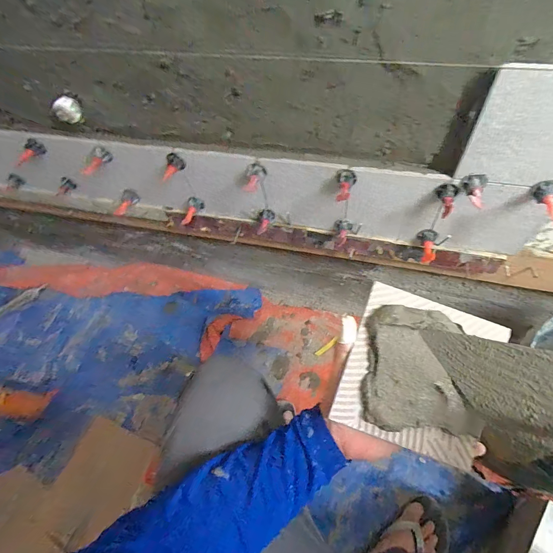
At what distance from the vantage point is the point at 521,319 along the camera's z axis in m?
0.692

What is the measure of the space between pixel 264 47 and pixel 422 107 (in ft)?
0.688

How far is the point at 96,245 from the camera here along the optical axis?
3.269 feet

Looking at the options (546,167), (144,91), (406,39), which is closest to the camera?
(406,39)

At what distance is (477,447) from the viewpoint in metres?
0.297

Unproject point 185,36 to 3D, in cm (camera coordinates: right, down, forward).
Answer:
(-11.5, -31.0, 41.3)

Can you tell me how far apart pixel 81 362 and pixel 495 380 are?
1047 millimetres

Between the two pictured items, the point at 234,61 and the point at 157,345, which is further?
the point at 157,345

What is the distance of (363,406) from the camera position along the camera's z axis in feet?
1.011

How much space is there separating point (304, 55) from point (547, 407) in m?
0.440

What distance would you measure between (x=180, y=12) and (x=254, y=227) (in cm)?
34.4

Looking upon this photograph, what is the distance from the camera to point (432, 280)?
68.1 centimetres

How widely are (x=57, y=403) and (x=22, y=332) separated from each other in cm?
31.6

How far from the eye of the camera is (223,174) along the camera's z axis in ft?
1.972

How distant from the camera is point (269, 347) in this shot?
2.922 feet

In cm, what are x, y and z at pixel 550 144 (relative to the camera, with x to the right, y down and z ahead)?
(34.0, -16.3, 35.6)

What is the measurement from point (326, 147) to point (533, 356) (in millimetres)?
370

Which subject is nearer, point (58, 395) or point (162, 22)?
point (162, 22)

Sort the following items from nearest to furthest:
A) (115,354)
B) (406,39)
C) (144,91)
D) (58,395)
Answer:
1. (406,39)
2. (144,91)
3. (58,395)
4. (115,354)

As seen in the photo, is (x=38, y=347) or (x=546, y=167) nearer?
(x=546, y=167)

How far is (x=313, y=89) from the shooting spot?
40.2 centimetres

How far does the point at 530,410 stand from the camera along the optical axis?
25.3cm

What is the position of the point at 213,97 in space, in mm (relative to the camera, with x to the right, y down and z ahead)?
(-89, -265, 470)
